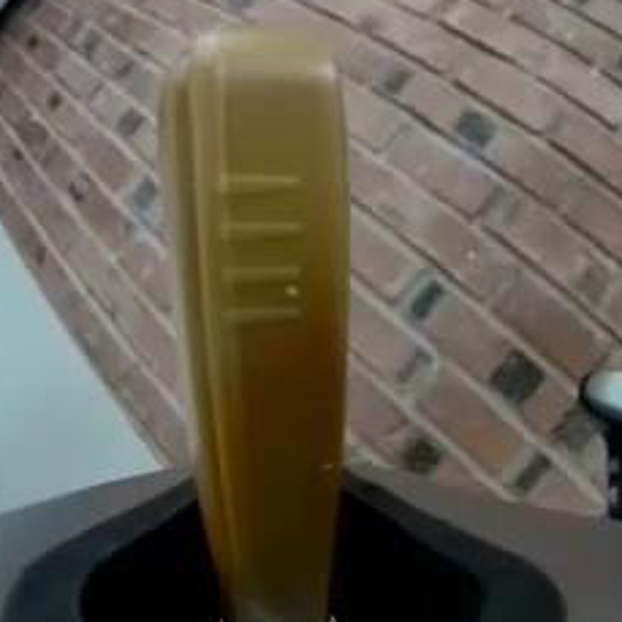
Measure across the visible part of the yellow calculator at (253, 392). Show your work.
Real size ≈ 2.8 cm
Endpoints: (192, 395), (347, 388)
Size in pixels = √((347 - 192)² + (395 - 388)²) = 155 px
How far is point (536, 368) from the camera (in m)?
0.336
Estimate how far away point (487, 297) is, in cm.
36.2
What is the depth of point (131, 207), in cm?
51.2
